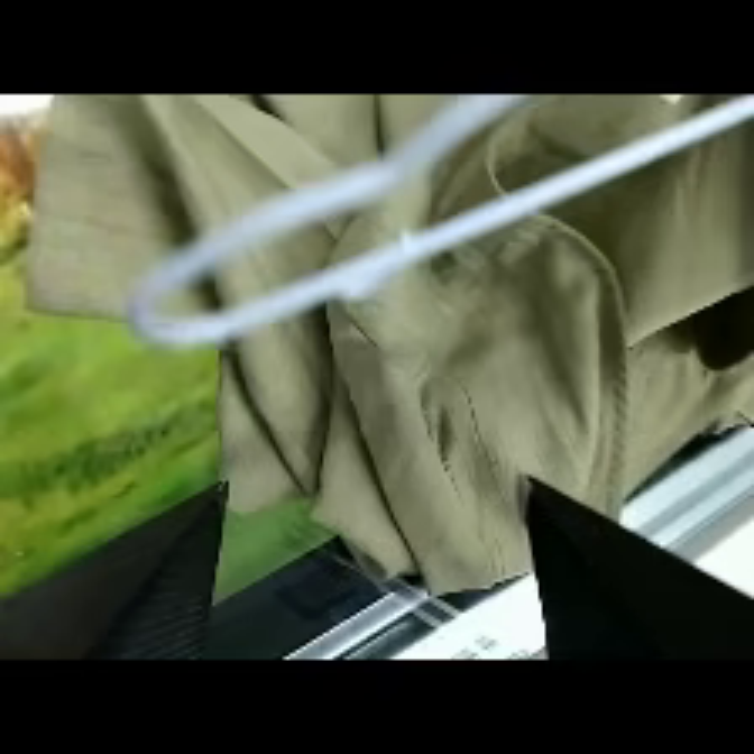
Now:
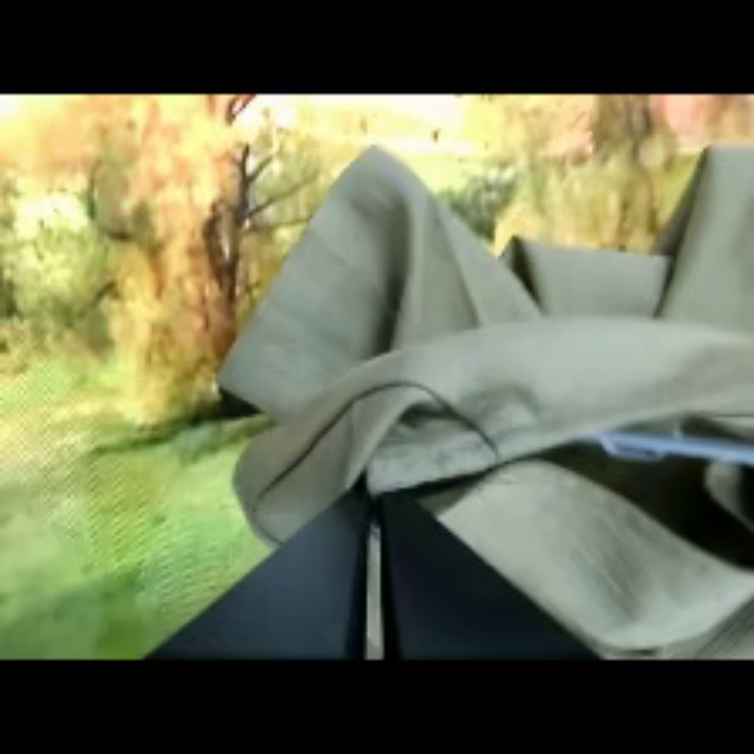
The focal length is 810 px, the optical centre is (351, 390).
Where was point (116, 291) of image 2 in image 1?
out of view
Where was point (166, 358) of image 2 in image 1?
out of view
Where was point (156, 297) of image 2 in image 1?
out of view
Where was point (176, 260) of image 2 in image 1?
out of view
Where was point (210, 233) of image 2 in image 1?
out of view
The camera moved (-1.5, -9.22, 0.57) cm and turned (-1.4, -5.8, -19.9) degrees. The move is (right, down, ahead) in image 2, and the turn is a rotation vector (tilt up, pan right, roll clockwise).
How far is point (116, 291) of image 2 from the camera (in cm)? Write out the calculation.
Match in image 1: out of view, so can't triangulate
Estimated depth ≈ 29.6 cm
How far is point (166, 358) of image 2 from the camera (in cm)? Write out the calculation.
Match in image 1: out of view, so can't triangulate
Estimated depth ≈ 30.3 cm
